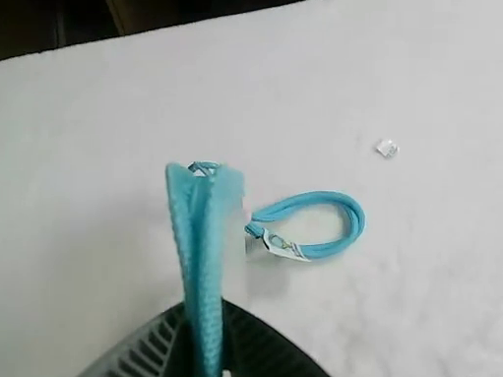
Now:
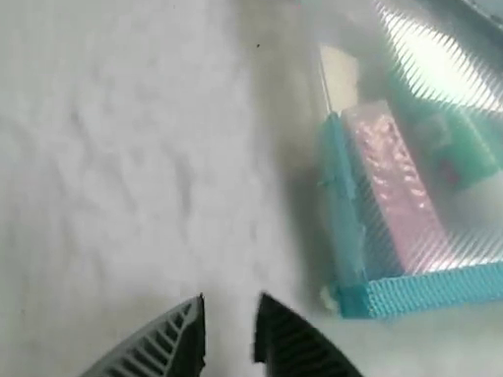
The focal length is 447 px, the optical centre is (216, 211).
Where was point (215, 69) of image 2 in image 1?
hidden
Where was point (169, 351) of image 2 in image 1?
on the gripper
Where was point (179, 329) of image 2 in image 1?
on the gripper
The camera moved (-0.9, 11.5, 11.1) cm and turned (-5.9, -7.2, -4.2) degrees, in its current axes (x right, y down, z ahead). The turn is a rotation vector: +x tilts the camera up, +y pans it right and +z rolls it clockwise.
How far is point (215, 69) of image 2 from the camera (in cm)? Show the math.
In image 1: hidden, so can't triangulate
Depth by eye ≈ 15.9 cm
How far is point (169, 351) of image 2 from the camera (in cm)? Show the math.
In image 1: it moves with the camera, so can't triangulate
Depth by eye ≈ 10.6 cm
